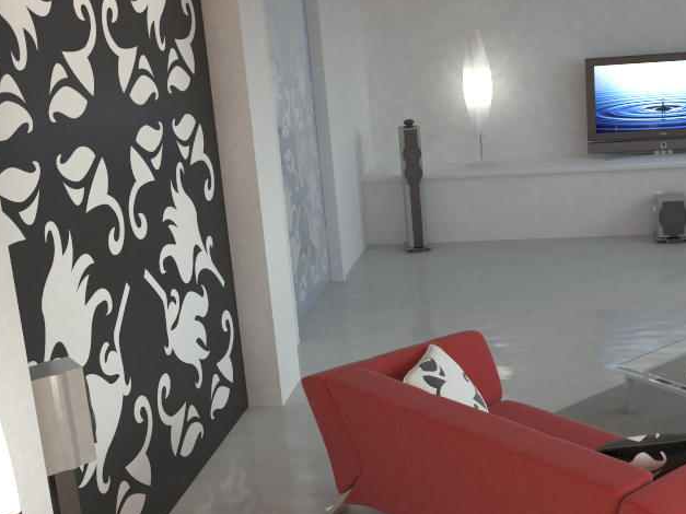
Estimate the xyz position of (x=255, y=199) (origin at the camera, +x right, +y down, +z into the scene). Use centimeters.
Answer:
(-47, -31, 528)

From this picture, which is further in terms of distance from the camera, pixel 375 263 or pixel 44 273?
pixel 375 263

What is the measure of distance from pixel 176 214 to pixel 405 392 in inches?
62.6

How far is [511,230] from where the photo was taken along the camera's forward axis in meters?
8.78

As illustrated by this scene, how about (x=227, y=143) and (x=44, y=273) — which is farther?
(x=227, y=143)

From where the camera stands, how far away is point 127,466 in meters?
4.10

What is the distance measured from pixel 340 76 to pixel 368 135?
45.5 inches

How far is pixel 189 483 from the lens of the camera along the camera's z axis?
4746 millimetres

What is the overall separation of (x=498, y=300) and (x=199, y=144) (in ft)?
9.67

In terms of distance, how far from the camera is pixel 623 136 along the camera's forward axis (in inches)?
342

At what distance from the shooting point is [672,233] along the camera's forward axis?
26.7ft

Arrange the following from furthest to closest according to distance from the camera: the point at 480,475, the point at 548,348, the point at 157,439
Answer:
the point at 548,348, the point at 157,439, the point at 480,475

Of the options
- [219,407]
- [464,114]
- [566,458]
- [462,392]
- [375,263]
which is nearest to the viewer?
[566,458]

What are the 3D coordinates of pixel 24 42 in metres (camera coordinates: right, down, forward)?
(-1.10, -0.74, 3.41)

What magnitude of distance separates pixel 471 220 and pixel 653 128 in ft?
6.10

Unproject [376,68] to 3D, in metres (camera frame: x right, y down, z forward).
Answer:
(0.33, -1.81, 9.26)

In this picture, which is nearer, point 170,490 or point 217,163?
point 170,490

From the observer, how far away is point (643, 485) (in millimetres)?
2872

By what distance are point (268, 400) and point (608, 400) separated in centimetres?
189

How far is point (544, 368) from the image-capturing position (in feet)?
18.8

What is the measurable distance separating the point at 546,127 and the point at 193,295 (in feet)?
17.0

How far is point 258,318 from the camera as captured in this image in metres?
5.46

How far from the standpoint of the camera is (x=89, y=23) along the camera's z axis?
387cm
